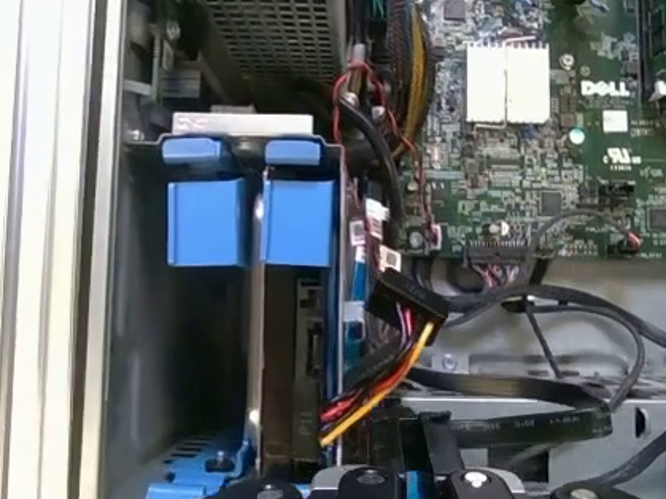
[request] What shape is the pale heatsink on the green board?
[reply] It is roughly square.
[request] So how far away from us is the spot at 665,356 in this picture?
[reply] 322 millimetres
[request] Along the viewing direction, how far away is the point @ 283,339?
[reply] 197 millimetres
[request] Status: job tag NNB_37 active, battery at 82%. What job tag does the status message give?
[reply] NNB_37
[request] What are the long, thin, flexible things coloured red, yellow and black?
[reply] Wires or cables.
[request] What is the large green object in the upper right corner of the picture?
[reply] It is a computer circuit board.
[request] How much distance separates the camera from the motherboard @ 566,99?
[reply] 334 millimetres
